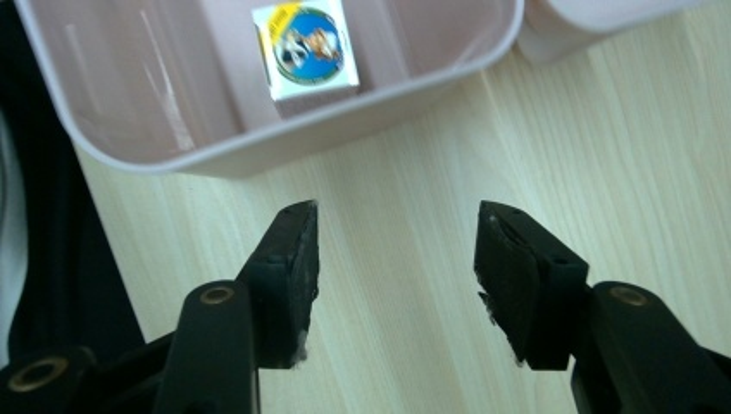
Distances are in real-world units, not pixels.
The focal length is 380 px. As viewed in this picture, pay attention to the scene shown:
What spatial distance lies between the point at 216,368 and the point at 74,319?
1.073ft

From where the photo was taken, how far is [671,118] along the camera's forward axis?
10.85 inches

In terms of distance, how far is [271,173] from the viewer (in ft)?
0.813

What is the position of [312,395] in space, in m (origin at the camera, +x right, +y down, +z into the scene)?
(-0.036, 0.129, 0.255)

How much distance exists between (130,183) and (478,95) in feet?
0.782

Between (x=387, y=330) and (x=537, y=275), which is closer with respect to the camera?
(x=537, y=275)

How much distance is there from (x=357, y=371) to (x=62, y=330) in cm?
23.5

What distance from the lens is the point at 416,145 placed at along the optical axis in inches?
10.08

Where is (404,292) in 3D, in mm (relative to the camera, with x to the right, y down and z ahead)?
(27, 59, 259)

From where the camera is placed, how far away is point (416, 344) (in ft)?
0.858

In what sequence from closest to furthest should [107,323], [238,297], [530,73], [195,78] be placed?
[238,297] → [195,78] → [530,73] → [107,323]

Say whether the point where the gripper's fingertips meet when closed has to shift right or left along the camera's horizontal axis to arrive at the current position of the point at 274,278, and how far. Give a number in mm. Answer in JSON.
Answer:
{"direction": "left", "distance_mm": 26}

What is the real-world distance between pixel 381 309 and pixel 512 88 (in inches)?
7.04

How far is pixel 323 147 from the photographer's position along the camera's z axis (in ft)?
0.783

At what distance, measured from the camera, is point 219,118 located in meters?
0.242

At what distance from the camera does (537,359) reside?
0.075 metres

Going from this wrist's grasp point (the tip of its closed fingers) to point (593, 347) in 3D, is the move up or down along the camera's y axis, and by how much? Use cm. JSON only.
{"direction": "down", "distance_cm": 1.8}

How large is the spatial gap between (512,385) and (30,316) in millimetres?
369

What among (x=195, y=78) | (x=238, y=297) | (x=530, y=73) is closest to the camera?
(x=238, y=297)

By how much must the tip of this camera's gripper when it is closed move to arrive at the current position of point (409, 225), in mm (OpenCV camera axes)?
(22, 6, 145)

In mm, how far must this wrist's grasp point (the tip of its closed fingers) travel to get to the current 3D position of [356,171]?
144

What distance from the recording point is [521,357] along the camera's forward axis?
3.03 inches

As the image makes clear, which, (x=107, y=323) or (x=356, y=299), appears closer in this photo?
(x=356, y=299)

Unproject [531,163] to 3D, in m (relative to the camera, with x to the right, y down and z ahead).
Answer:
(0.118, -0.031, 0.265)

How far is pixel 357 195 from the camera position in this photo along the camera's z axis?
0.253 m

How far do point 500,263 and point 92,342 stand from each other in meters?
0.337

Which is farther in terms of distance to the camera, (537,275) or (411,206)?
(411,206)
